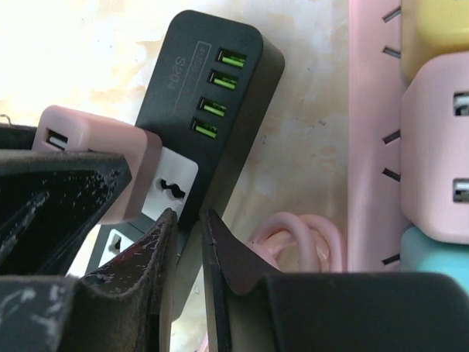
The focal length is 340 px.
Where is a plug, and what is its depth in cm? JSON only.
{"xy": [465, 15], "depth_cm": 6.9}
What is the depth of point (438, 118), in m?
0.07
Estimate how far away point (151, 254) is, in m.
0.09
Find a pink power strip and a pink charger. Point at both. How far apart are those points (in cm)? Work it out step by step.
Pink power strip: pixel (378, 223), depth ≈ 11.5 cm
Pink charger: pixel (465, 100), depth ≈ 6.9 cm
Offset across the image ≈ 3.4 cm
Depth offset = 11.5 - 6.9 = 4.6 cm
Distance = √(offset across the image² + depth offset²) = √(3.4² + 4.6²) = 5.7 cm
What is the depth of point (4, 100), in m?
0.26
